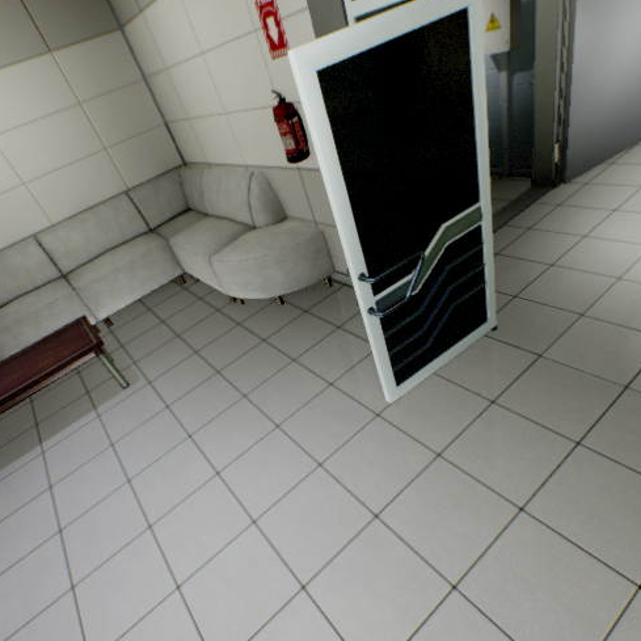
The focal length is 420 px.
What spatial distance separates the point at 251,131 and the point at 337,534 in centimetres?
359

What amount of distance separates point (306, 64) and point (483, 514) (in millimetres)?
2131

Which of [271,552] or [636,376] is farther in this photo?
[636,376]

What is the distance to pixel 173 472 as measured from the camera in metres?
2.80

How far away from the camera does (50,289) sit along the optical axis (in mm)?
4841

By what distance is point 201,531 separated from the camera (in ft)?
7.71

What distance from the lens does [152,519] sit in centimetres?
252

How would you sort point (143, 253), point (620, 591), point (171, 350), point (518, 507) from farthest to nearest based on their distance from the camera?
point (143, 253) > point (171, 350) > point (518, 507) > point (620, 591)

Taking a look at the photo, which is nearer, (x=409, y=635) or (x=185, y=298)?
(x=409, y=635)

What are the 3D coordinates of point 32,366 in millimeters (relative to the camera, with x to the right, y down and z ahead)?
(-2473, 411, 3574)

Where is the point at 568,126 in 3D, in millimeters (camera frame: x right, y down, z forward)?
(2370, -1828, 4204)

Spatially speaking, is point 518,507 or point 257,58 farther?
point 257,58

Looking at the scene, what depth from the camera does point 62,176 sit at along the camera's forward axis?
5120mm

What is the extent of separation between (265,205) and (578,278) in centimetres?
283

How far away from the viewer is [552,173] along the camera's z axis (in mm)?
4473

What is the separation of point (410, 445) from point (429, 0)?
7.08ft

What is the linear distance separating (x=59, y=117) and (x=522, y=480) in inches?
229

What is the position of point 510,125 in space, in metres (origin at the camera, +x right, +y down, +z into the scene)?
(2.10, -2.12, 4.85)

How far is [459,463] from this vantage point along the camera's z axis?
224 centimetres

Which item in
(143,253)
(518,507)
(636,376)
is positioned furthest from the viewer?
(143,253)

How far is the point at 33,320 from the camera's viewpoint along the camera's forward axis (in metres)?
4.53

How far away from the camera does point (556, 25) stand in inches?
150

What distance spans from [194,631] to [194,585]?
226 millimetres
